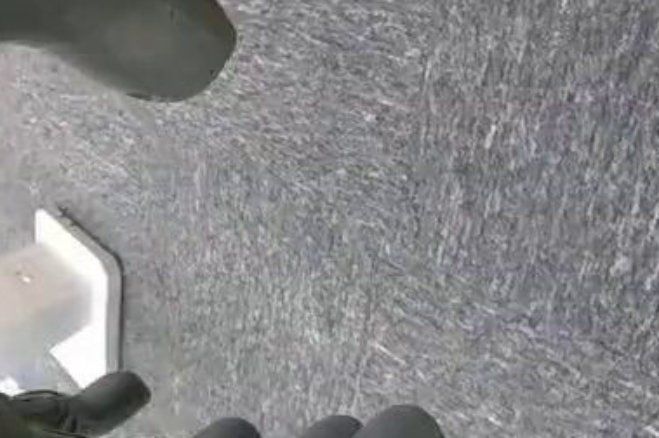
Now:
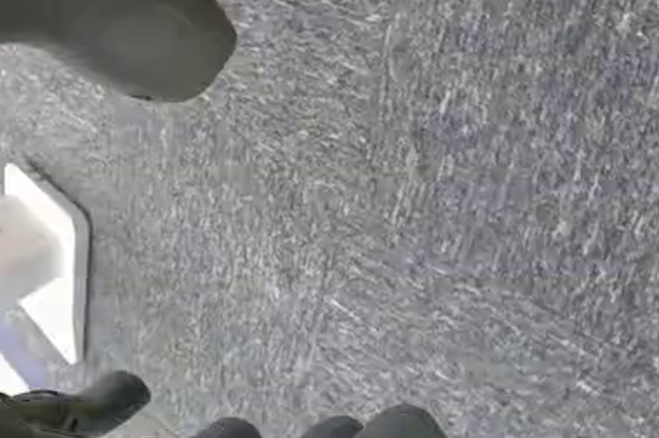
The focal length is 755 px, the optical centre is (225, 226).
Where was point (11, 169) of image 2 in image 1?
[41, 216]
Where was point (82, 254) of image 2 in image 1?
[114, 300]
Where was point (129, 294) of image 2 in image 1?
[163, 340]
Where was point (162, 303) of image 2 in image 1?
[197, 349]
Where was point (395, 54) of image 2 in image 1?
[436, 89]
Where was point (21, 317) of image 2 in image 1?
[52, 365]
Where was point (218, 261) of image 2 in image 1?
[254, 305]
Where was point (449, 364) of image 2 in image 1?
[503, 409]
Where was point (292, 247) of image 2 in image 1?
[333, 289]
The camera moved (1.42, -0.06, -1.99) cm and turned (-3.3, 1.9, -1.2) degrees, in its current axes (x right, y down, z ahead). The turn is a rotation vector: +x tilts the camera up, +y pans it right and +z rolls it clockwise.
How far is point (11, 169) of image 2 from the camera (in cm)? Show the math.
In image 1: (41, 216)
Lens distortion: small
Without the rotation = (41, 216) rotated by (3.3, -1.9, 1.2) degrees = (14, 168)
Disparity in x = 14 - 11 = 3 px, too small to triangulate
Depth by eye ≈ 134.0 cm
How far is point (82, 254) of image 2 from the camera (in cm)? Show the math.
In image 1: (114, 300)
Lens distortion: small
Without the rotation = (114, 300) rotated by (3.3, -1.9, 1.2) degrees = (88, 254)
Disparity in x = 88 - 82 = 6 px, too small to triangulate
Depth by eye ≈ 124.5 cm
